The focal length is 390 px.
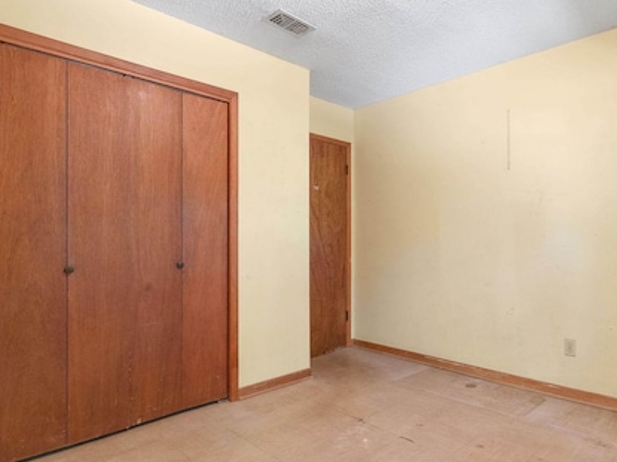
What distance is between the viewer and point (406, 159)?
371 cm

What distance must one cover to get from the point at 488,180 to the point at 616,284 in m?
1.19

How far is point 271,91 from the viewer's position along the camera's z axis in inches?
121

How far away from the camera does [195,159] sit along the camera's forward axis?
2.72m

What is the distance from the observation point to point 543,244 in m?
2.68

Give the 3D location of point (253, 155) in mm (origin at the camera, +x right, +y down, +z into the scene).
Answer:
(-380, -552, 2956)

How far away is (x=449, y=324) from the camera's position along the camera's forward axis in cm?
329

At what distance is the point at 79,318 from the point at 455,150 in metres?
2.98

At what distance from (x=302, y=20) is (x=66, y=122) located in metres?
1.49

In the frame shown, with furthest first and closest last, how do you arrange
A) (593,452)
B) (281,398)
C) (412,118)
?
(412,118), (281,398), (593,452)

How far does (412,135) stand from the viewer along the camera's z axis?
366cm

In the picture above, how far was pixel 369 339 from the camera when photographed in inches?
160

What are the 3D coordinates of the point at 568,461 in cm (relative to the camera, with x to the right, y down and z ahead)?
(134, 118, 179)

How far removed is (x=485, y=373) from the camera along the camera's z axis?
2.98 metres

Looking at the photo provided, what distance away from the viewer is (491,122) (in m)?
3.03

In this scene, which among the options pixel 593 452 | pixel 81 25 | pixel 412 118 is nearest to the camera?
pixel 593 452

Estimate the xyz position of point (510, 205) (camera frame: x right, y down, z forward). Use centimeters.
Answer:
(161, -20, 289)

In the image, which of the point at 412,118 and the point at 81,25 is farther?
the point at 412,118

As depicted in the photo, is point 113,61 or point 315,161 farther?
point 315,161

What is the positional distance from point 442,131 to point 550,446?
2.55m

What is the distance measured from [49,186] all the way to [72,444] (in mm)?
1401

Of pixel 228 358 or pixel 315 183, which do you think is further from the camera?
pixel 315 183

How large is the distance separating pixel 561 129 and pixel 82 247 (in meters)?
3.18
